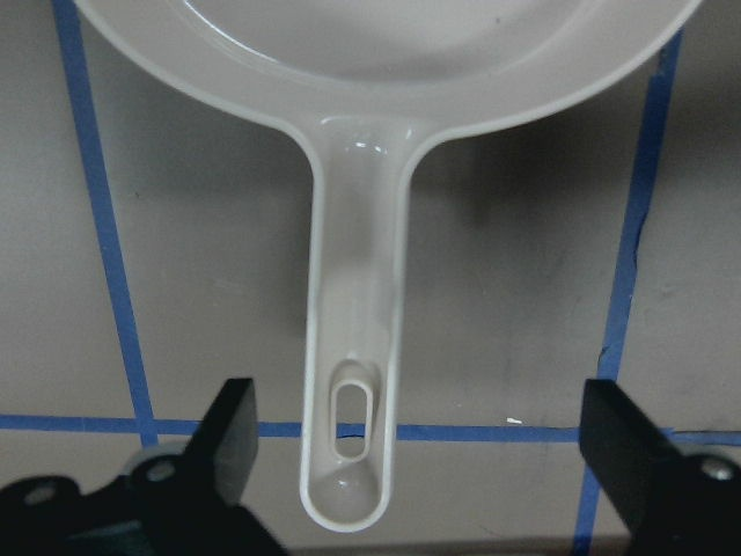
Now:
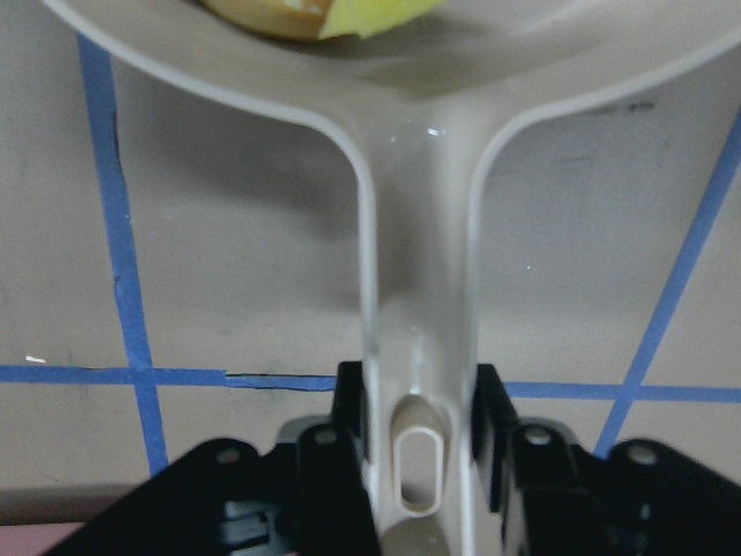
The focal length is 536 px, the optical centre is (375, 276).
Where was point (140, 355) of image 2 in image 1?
hidden
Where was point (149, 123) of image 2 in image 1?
[671, 219]
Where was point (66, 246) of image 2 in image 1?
[571, 322]
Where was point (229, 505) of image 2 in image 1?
out of view
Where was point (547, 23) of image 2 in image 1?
out of view
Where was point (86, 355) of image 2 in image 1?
[557, 416]
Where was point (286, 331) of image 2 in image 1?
[737, 392]
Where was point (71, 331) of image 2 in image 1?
[551, 395]
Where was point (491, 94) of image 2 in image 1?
out of view
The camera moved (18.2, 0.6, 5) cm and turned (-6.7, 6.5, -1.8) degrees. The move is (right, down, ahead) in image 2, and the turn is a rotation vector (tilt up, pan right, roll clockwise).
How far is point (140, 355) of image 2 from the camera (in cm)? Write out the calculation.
Match in image 1: hidden, so can't triangulate
Depth ≈ 23.2 cm
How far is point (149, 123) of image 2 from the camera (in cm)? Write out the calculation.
Match in image 1: (671, 219)
Lens distortion: small
Without the rotation = (671, 219) rotated by (6.7, -6.5, 1.8) degrees = (603, 167)
Disparity in x = 603 − 149 = 454 px
Pixels from centre = 603 − 375 = 228 px
Depth = (focal length × move right − pixels from centre × move ahead) / disparity = (536 × 18.2 − 228 × 5) / 454 = (9755.2 − 1140) / 454 = 8615.2 / 454 = 19.0 cm
